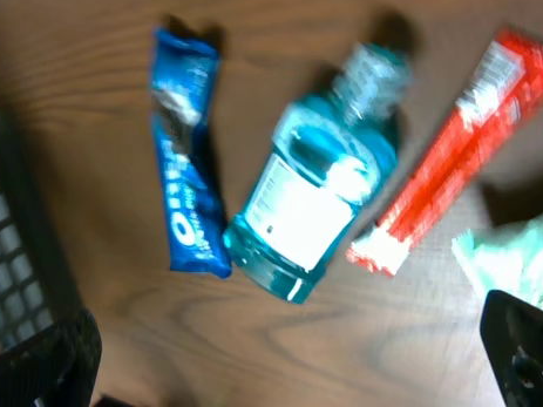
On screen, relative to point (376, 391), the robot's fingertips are higher.
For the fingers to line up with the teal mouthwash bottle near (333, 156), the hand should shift 2.9 cm right.
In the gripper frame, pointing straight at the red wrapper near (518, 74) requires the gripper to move up.
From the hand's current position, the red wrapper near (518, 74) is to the right.
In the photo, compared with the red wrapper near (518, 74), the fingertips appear lower.
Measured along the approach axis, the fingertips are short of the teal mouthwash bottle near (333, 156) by 13.0 cm.
